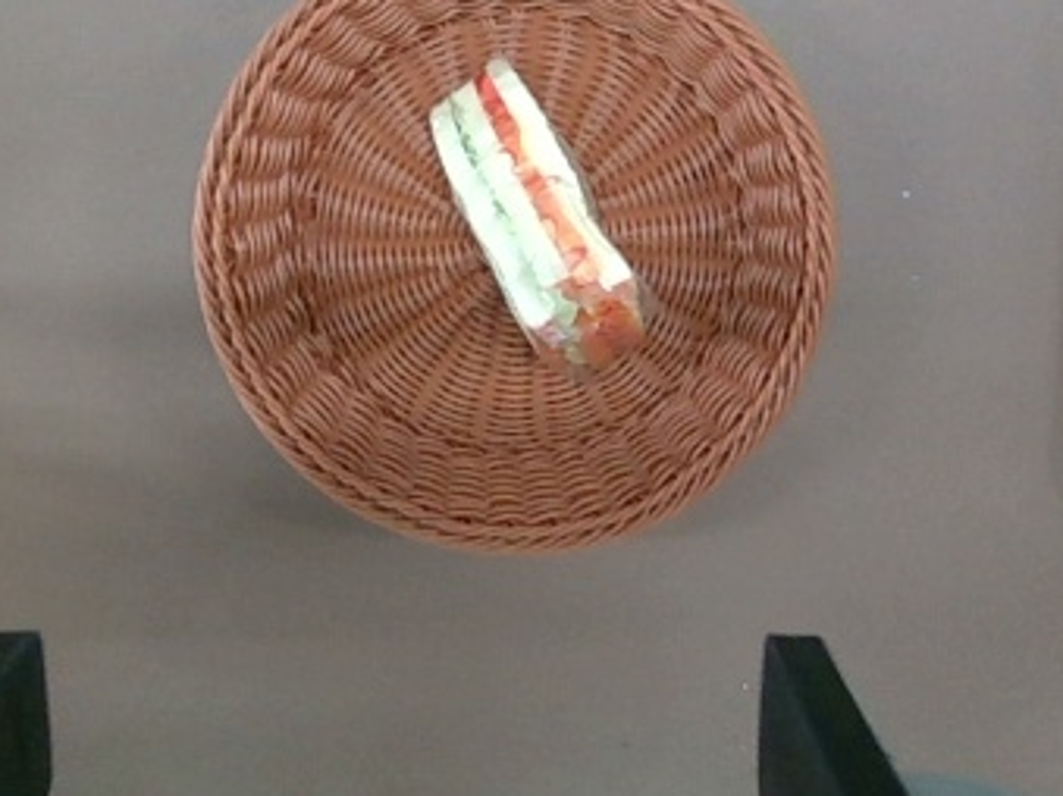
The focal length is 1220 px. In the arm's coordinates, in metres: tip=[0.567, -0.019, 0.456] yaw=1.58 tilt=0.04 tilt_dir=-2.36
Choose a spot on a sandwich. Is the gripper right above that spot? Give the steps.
Sandwich: pixel (537, 211)
Where the gripper would land: (491, 271)
Error right in the image ≈ 0.020 m
Error up in the image ≈ 0.025 m
Image right, in the arm's axes = (cos(yaw), sin(yaw)) = (cos(1.58), sin(1.58)) = (-0.009, 1.000)
Image up, in the arm's axes = (-sin(yaw), cos(yaw)) = (-1.000, -0.009)
Move = error right × image right + error up × image up = 0.020 × (-0.009, 1.000) + 0.025 × (-1.000, -0.009) = (-0.025, 0.020) m
Target = tip + move = (0.567, -0.019) + (-0.025, 0.020) = (0.542, 0.001) m
Distance to move = √((-0.025)² + 0.020²) = 0.032 m
Lined up (within 0.02 m)? 0.032 ≥ 0.02, so no
